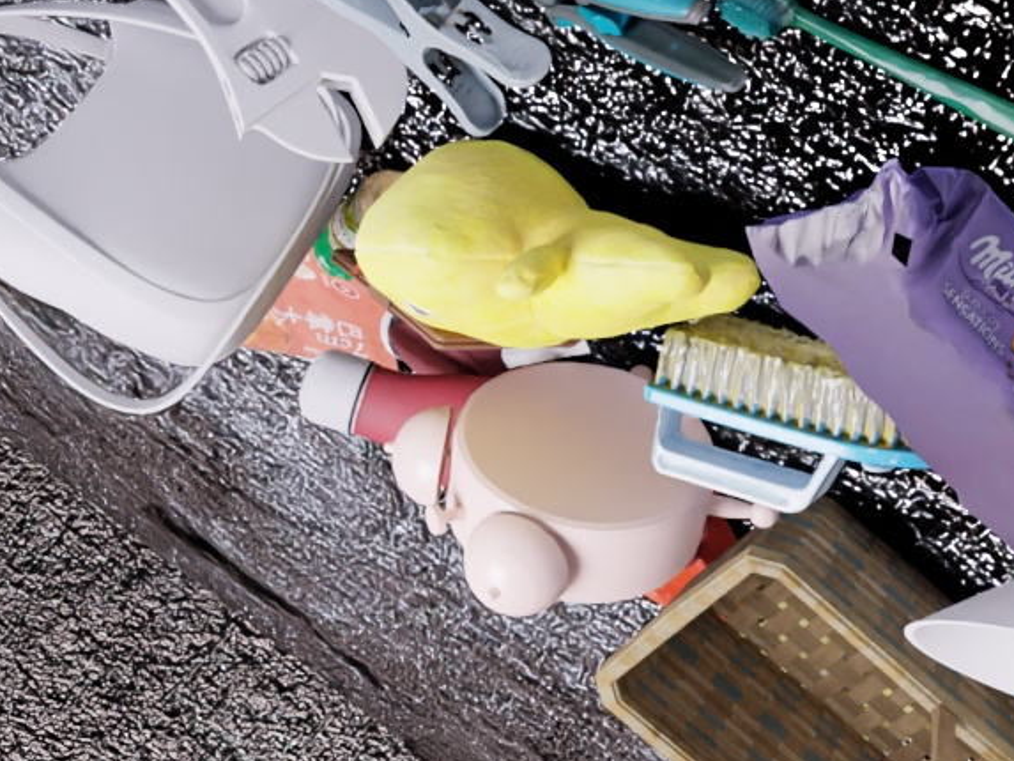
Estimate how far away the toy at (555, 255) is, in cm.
73.7
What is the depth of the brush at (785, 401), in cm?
71.8
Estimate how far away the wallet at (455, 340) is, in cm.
84.1
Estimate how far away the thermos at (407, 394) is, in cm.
90.8
